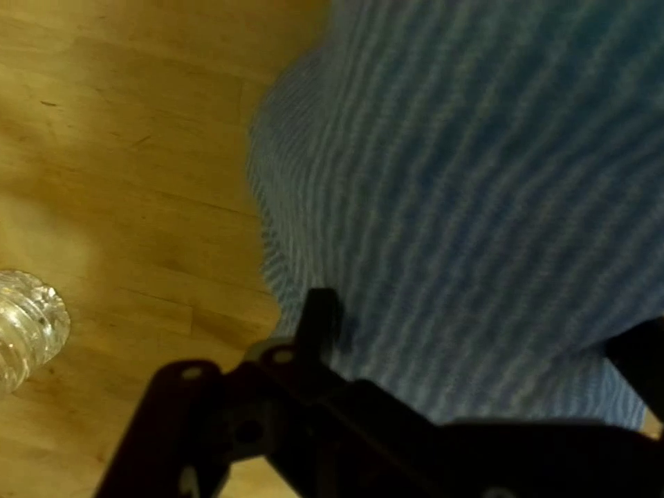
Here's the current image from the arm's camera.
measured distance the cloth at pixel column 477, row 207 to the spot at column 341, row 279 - 5 cm
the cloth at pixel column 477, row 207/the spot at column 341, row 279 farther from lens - The spot at column 341, row 279
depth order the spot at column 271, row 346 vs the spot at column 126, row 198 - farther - The spot at column 126, row 198
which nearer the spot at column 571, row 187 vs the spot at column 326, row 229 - The spot at column 571, row 187
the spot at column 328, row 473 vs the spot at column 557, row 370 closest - The spot at column 328, row 473
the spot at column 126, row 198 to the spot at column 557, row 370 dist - 24 cm
